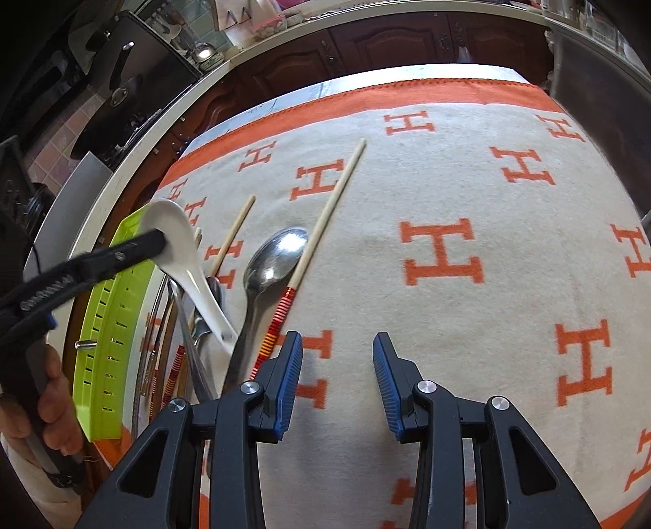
[request] how far is it the spot at pixel [353, 263] to the spot at pixel [166, 360]
I need it in cm.
[reply] Around 18.6 cm, point to point.
[request] how far is it the spot at pixel [354, 305] to the spot at pixel [311, 262]
I need it in cm.
[reply] Around 4.5 cm, point to point.
[request] how far is it the spot at pixel [218, 270] to the spot at pixel [231, 196]
I need it in cm.
[reply] Around 9.4 cm, point to point.
[request] what is distance of the spot at pixel [499, 126] to the camera
I need it in cm.
[reply] Roughly 16.6 cm.
[request] Which is farther out, the spot at pixel [231, 196] or the spot at pixel [354, 305]?
[reply] The spot at pixel [231, 196] is further.
[request] does the camera sit more than 36 cm from the spot at pixel [166, 360]
[reply] No.
[request] I want to know how far the spot at pixel [311, 262] is from the camera. I need it in cm.
[reply] Estimated at 16.8 cm.
[request] Determine whether the spot at pixel [218, 270] is positioned farther from the camera than the spot at pixel [353, 263].
[reply] Yes.
